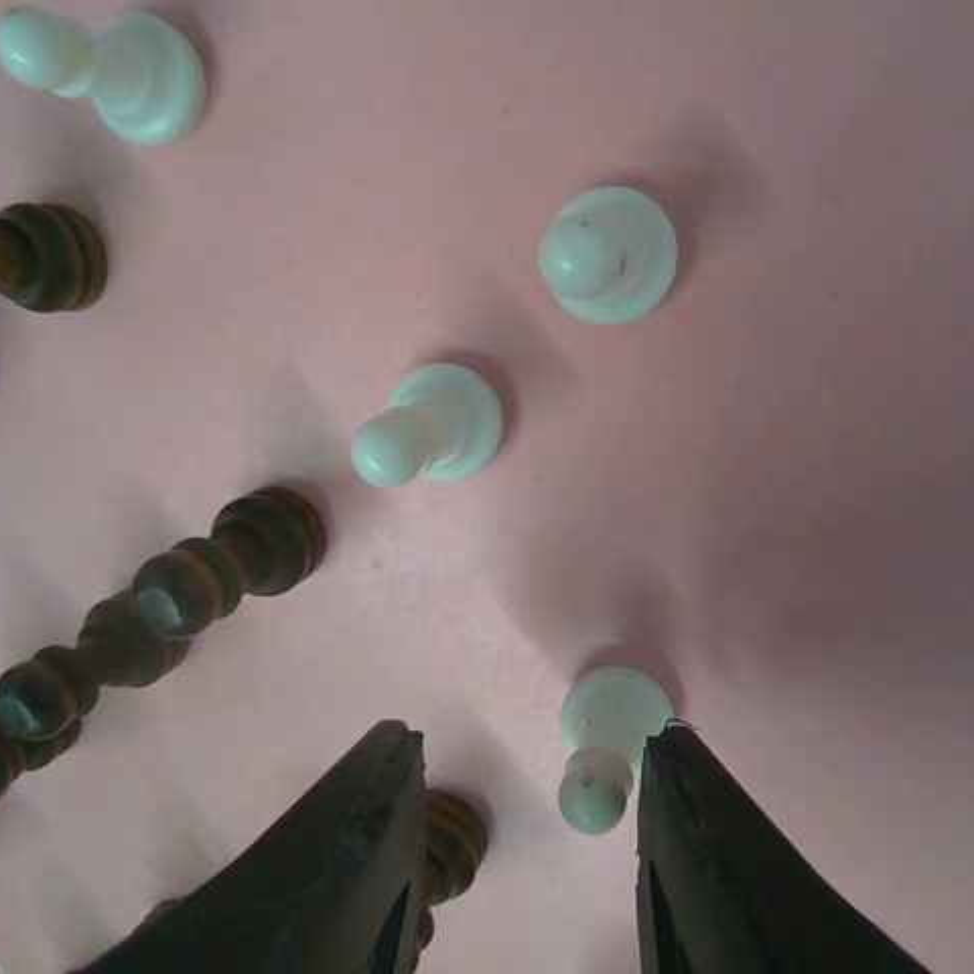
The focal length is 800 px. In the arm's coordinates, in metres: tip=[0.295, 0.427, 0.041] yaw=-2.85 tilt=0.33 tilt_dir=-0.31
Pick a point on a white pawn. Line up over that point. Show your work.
White pawn: at (138, 70)
Spot straight below the gripper: (565, 714)
Gap right in the image ≈ -0.055 m
Gap up in the image ≈ 0.081 m
Image right, in the arm's axes = (cos(yaw), sin(yaw)) = (cos(-2.85), sin(-2.85)) = (-0.958, -0.287)
Image up, in the arm's axes = (-sin(yaw), cos(yaw)) = (0.287, -0.958)
Move = gap right · image right + gap up · image up = -0.055 · (-0.958, -0.287) + 0.081 · (0.287, -0.958) = (0.076, -0.062) m
Goal = tip + move = (0.295, 0.427) + (0.076, -0.062) = (0.371, 0.365) m
Length of the move = √(0.076² + (-0.062)²) = 0.098 m
Already lined up (within 0.02 m)? 0.098 ≥ 0.02, so no
